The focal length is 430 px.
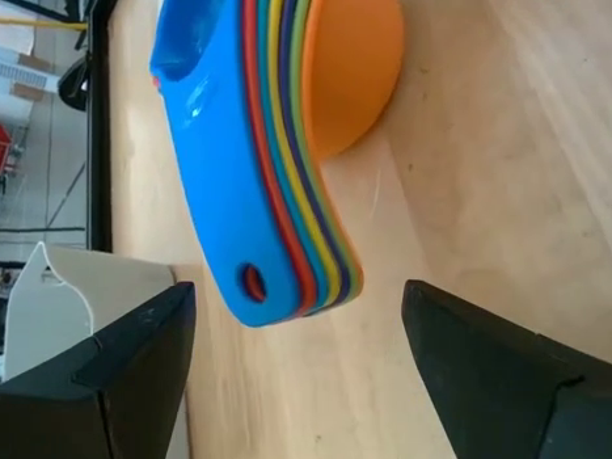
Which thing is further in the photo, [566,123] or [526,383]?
[566,123]

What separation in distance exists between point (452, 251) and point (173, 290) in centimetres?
8.7

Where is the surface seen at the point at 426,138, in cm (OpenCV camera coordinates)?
(4.0, -3.1, 14.9)

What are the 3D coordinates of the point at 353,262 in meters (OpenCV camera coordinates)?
(0.012, 0.009, 0.111)

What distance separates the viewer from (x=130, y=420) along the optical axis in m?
0.06

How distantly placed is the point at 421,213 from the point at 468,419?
7.6 cm

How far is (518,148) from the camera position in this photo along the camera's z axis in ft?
0.41

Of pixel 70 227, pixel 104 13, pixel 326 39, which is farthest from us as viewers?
pixel 70 227

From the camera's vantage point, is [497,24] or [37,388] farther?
[497,24]

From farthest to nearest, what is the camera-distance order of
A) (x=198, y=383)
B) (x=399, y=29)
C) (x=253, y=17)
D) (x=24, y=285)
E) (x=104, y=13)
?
(x=104, y=13)
(x=24, y=285)
(x=198, y=383)
(x=399, y=29)
(x=253, y=17)

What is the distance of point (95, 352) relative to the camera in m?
0.07

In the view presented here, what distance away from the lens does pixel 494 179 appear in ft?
0.43

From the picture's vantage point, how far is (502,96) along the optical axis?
0.13 meters

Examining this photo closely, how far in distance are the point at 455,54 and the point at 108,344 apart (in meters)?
0.14

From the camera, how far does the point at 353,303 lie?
0.539 ft

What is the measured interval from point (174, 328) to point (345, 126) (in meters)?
0.10

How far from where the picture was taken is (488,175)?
0.13 m

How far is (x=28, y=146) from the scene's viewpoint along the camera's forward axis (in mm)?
4011

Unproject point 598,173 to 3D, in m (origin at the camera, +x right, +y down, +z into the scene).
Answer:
(0.072, -0.014, 0.112)

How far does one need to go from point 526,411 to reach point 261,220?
0.07 metres

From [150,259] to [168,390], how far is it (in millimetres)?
248

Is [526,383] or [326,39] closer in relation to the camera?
[526,383]

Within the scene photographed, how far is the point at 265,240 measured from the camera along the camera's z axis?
0.343 feet
